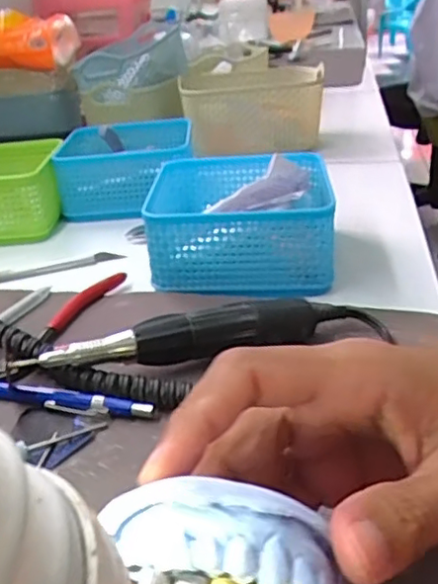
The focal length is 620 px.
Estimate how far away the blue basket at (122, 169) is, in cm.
63.4
